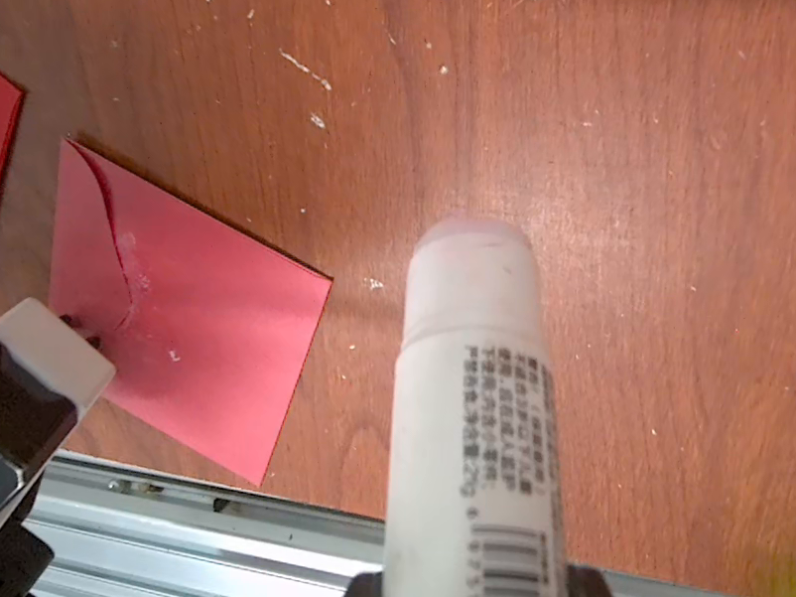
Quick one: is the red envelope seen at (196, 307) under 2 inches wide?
no

